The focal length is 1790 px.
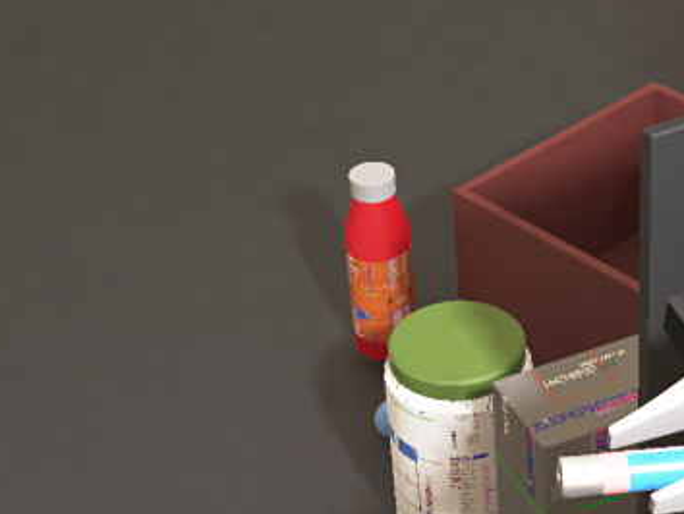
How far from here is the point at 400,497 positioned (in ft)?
3.524

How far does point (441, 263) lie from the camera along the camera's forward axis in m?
1.334

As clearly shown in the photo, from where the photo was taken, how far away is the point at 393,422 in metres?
1.043

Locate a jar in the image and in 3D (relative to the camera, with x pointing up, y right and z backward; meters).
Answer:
(449, 424), at (-0.094, 0.060, -1.010)

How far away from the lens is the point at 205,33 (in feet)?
5.477

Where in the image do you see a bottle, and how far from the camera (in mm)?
(377,257), 1196 mm

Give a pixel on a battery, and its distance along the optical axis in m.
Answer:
(627, 470), 0.619 m

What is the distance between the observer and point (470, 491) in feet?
3.405

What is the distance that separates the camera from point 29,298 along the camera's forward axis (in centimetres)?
134.3

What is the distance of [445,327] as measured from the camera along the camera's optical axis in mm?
1039

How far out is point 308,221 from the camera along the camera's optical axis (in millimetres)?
1396
